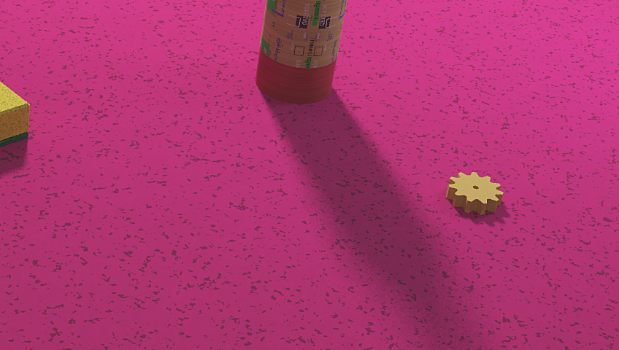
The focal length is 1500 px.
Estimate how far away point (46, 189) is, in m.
1.27
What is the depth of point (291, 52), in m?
1.42
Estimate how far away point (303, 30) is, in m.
1.40
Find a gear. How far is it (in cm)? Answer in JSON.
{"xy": [474, 193], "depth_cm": 133.5}
